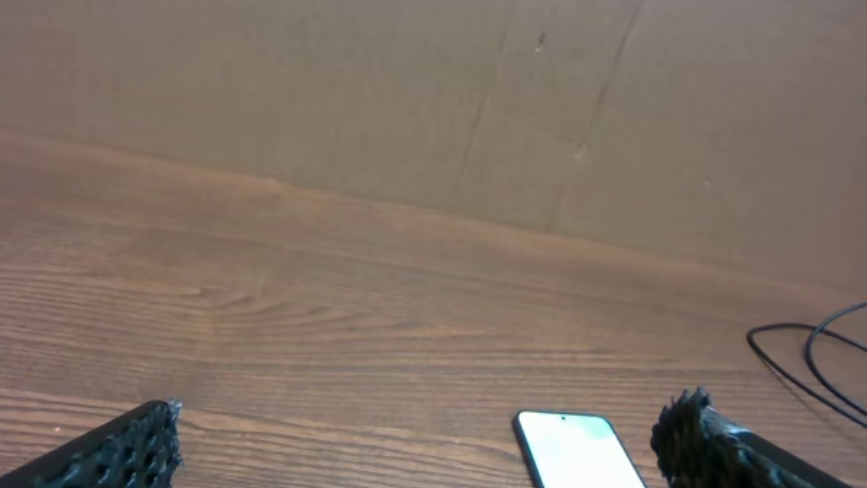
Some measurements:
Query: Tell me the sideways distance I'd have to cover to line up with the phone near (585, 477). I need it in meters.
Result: Right: 0.117m.
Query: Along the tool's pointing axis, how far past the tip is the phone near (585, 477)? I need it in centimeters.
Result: 13.9cm.
